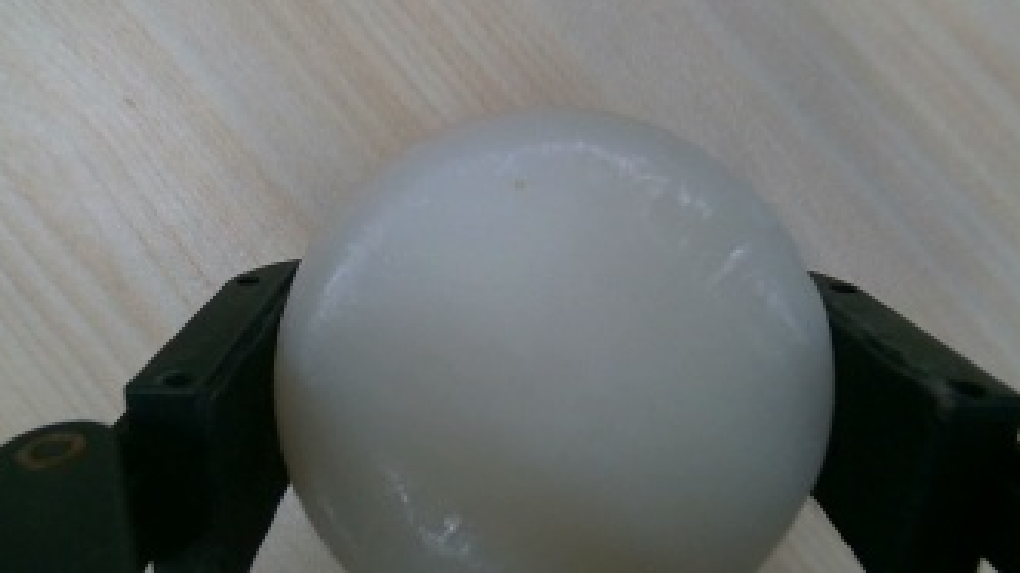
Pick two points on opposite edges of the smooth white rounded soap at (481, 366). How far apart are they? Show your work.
Real span ~ 6.3 cm
Edges: (278, 366), (830, 366)
Apparent span = 830 - 278 = 552 px
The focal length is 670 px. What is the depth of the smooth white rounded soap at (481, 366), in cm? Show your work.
Distance from the camera = focal length * real span / apparent span = 670 * 6.3 / 552 = 7.6 cm
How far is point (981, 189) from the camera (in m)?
0.12
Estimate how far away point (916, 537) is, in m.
0.07
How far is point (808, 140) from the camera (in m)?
0.12
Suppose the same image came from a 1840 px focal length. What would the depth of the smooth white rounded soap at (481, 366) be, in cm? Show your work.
Distance from the camera = focal length * real span / apparent span = 1840 * 6.3 / 552 = 21.0 cm
